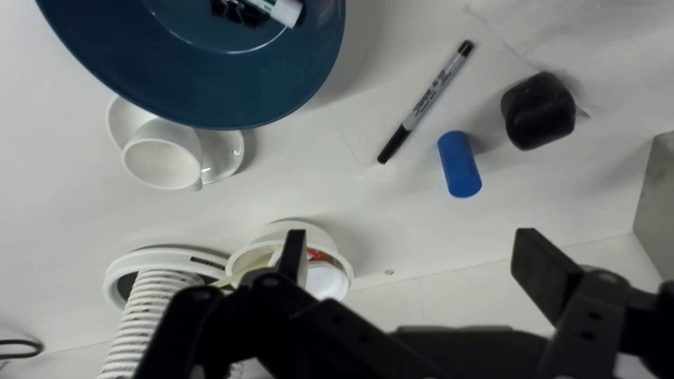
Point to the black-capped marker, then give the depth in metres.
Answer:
(426, 101), 0.336 metres

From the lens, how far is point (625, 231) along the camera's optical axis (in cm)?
48.9

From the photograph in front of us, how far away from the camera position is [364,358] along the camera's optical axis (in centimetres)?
7.8

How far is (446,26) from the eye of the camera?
296 millimetres

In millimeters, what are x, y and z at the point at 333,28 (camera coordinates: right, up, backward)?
(-3, 105, -248)

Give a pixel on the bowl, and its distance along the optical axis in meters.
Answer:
(199, 87), 0.290 meters

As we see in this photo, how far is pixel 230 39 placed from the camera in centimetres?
29.7

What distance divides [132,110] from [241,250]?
178 mm

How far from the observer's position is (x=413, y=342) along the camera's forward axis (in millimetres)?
90

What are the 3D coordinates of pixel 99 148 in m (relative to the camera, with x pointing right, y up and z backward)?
(-0.242, 0.044, -0.391)

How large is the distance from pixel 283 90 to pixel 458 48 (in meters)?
0.145

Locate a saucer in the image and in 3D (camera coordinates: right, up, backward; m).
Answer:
(220, 153), at (-0.113, 0.037, -0.371)

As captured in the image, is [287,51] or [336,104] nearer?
[287,51]

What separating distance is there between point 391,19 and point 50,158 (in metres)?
0.369

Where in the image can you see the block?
[459,164]

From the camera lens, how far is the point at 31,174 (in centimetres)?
41.9

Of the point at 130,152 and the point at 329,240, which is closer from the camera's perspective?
the point at 130,152

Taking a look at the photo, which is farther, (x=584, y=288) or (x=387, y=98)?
(x=387, y=98)

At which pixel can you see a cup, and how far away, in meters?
(170, 132), 0.312 meters

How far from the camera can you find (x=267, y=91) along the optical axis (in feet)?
0.929

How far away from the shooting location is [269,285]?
0.113 metres

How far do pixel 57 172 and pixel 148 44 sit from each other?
0.229 meters
